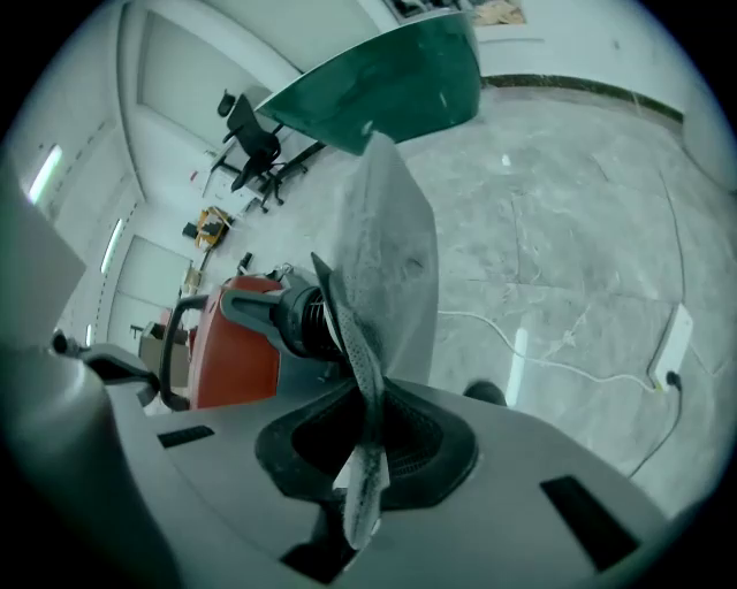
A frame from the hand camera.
Prompt: What's the range from the camera to the surface at (310, 296)? Tell me briefly.
Response: 13.2 centimeters or so.

Prompt: Estimate depth: the surface at (466, 366). Tell me briefly.
Response: Somewhere near 36.5 centimeters.

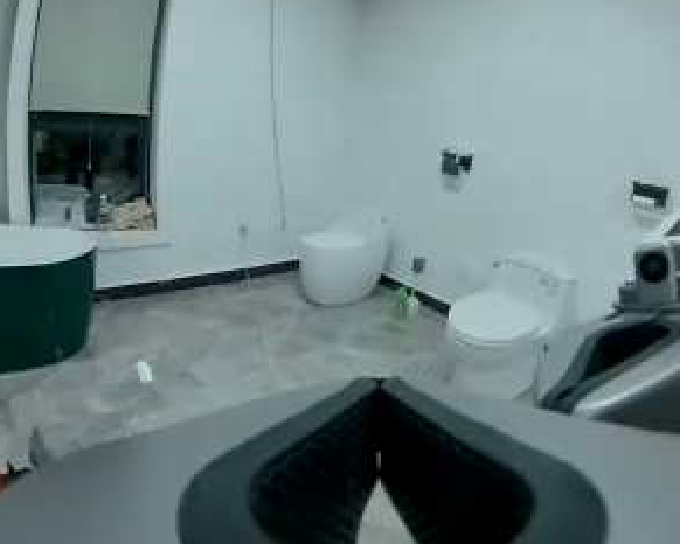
Prompt: What's the range from the camera to the surface at (592, 124)? Tell me briefly.
Response: 142.7 centimeters or so.

Prompt: Estimate depth: the surface at (431, 276). Tell me briefly.
Response: Somewhere near 235.4 centimeters.

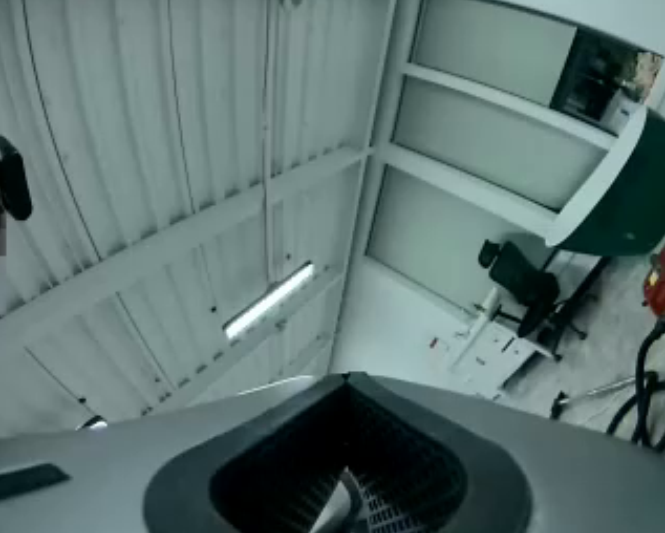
Prompt: What's the range from the camera to the surface at (63, 307)? Tell me briefly.
Response: 154.6 centimeters or so.

Prompt: Estimate depth: the surface at (204, 351). Tell me briefly.
Response: Somewhere near 315.7 centimeters.

